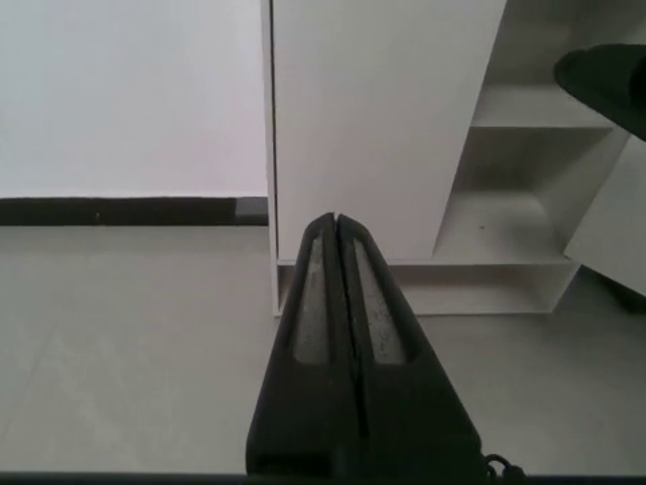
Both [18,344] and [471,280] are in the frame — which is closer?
[18,344]

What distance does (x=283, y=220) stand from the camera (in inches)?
20.77

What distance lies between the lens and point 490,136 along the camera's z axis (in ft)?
2.269

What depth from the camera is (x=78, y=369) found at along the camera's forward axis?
1.838ft

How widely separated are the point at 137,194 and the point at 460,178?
536 mm

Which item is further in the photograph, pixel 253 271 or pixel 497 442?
pixel 253 271

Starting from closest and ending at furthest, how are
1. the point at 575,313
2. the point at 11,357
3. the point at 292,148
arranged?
the point at 292,148 < the point at 11,357 < the point at 575,313

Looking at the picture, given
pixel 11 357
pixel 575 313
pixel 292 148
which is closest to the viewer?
pixel 292 148

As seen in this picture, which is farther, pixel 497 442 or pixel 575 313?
pixel 575 313

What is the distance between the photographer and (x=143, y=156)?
695mm

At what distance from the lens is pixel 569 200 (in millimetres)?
589

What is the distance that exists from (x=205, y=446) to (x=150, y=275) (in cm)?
29.6

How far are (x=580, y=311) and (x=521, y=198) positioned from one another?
0.663 feet

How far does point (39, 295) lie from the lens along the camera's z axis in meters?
0.642

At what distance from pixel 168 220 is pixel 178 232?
0.033 m

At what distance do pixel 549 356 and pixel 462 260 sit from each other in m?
0.200

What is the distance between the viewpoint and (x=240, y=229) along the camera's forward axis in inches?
30.06

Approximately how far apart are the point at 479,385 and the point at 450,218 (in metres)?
0.231

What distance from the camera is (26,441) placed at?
48.9cm

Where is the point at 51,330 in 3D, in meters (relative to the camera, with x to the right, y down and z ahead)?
(-0.388, 0.126, 0.600)

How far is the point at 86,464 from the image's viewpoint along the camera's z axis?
1.571 ft

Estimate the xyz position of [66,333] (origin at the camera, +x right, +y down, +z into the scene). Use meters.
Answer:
(-0.366, 0.129, 0.600)

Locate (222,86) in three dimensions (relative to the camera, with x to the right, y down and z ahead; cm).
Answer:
(-14.9, -22.9, 63.9)
